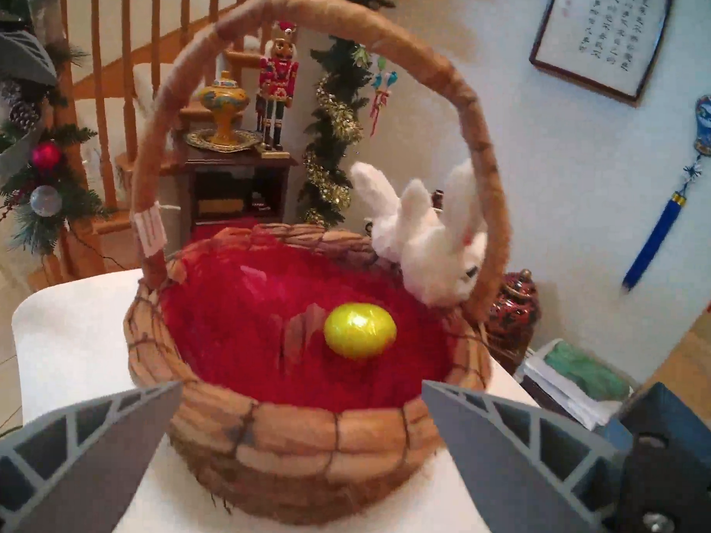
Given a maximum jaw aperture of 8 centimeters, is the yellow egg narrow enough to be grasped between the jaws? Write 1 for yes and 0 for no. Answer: 1
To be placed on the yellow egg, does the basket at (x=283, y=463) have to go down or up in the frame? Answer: up
